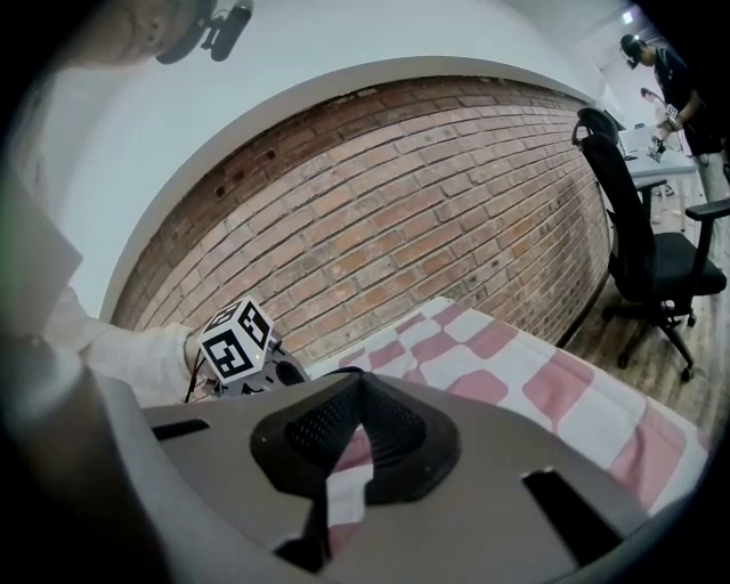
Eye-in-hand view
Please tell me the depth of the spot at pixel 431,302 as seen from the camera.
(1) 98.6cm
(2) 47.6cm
(2) 47.6cm
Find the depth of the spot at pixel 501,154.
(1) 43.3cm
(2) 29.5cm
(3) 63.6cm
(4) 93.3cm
(1) 43.3cm
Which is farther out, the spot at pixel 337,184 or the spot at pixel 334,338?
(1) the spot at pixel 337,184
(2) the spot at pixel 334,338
(2) the spot at pixel 334,338
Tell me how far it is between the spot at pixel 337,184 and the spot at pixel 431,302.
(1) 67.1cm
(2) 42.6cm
(2) 42.6cm
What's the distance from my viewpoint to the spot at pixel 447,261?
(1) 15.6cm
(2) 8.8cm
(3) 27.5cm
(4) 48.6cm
(4) 48.6cm
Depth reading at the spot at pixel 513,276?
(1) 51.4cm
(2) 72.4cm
(1) 51.4cm
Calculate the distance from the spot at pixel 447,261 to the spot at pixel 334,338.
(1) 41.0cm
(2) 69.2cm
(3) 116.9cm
(1) 41.0cm
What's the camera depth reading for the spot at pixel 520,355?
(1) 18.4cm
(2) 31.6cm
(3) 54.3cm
(1) 18.4cm
